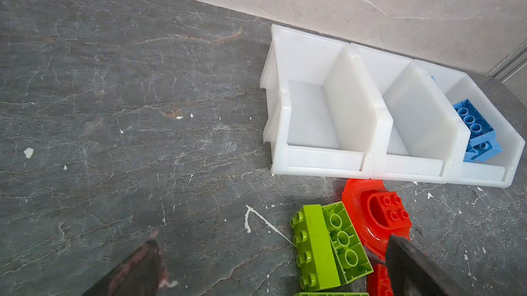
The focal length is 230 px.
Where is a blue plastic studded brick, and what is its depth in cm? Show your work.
Location: (482, 132)
Edges: (465, 99), (484, 142)
Size in pixels = √((484 − 465)² + (142 − 99)²) = 47 px
Actual size ≈ 7.4 cm
Depth = focal length × actual size ÷ size in pixels = 230 × 7.4 ÷ 47 = 36.2 cm
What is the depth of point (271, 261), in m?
0.21
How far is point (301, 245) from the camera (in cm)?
21.5
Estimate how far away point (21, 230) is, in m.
0.18
